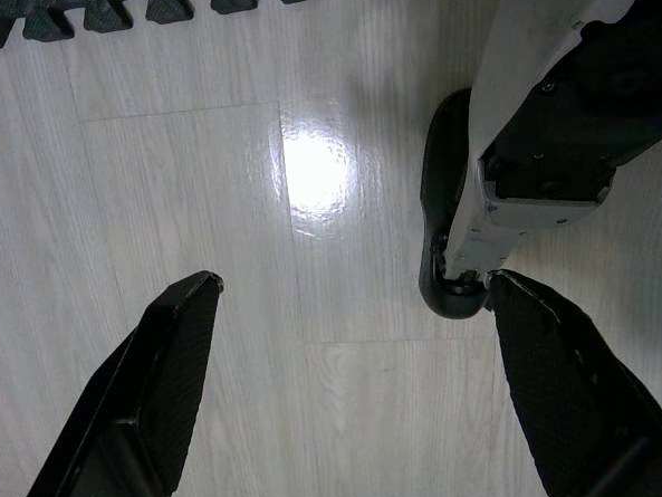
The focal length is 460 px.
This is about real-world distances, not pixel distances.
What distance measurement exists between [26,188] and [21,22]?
173 millimetres

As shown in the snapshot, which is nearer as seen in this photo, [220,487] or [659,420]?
[659,420]

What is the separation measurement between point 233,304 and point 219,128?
198 millimetres

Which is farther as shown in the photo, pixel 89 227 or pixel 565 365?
pixel 89 227

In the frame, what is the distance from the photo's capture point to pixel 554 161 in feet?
0.602

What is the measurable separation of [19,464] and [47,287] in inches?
11.69

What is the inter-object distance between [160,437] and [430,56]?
0.415 metres

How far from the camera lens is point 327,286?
510 mm

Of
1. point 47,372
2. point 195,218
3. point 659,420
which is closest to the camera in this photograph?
point 659,420

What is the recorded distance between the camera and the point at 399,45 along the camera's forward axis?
0.413 metres

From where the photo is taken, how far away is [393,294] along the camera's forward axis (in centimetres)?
50.3

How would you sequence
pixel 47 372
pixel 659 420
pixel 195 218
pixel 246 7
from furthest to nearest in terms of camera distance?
pixel 47 372 > pixel 195 218 > pixel 246 7 > pixel 659 420

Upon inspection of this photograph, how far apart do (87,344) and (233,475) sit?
0.257 m

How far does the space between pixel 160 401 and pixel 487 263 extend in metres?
0.259

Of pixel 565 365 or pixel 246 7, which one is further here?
pixel 246 7

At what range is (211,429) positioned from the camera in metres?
0.590

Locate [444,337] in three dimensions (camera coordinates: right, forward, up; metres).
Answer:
(0.127, 0.511, -0.099)

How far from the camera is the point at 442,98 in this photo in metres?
0.426

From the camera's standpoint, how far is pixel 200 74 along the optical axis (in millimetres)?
443

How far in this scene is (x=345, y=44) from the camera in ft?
1.373

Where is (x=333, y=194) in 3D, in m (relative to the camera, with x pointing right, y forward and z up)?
(0.002, 0.475, 0.056)

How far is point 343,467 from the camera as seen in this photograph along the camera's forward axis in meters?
0.585

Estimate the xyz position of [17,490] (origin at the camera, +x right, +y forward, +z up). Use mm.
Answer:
(-461, 667, -356)
